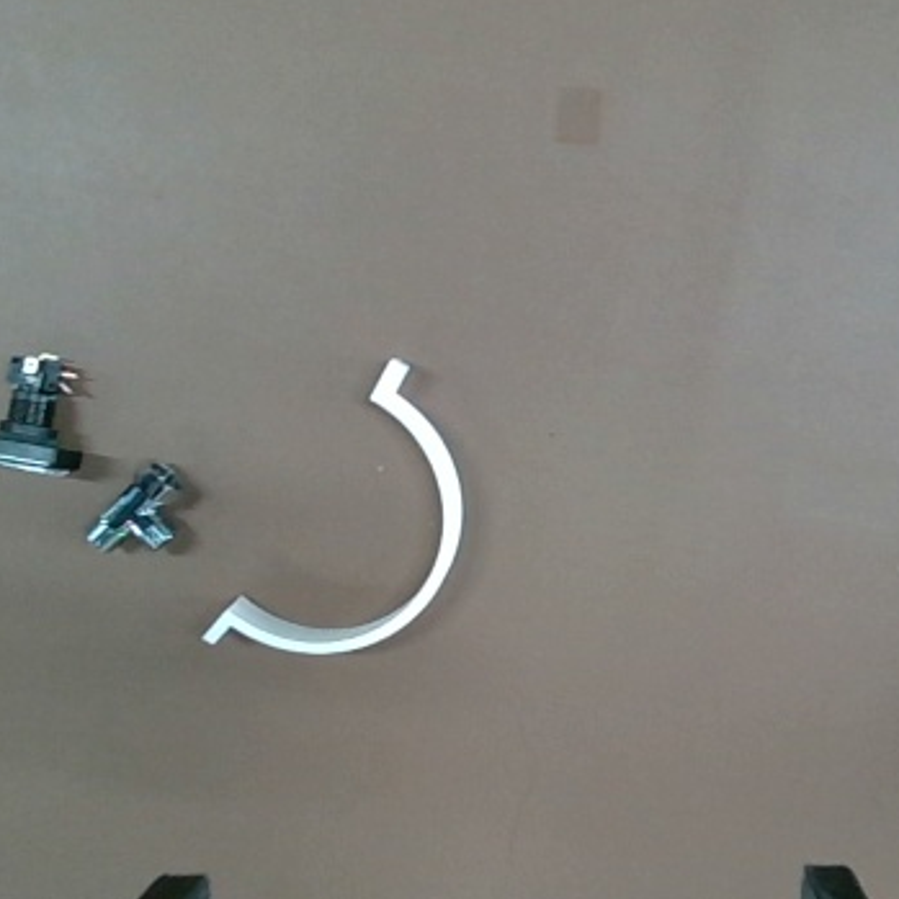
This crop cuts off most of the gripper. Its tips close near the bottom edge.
In the gripper's frame of reference, is the white curved strip seen at (452, 508) up or down from the jaws' axis, and how much? Report lengths in centimeters. Tell me briefly.
Answer:
Shift 3 cm up to line up.
Should the TCP slide left or right to align with the white curved strip seen at (452, 508)? Tell me briefly.
Answer:
Should be left.
Advance the TCP 30 cm along its approach direction: would it remain short of the white curved strip seen at (452, 508)?
Answer:
Yes.
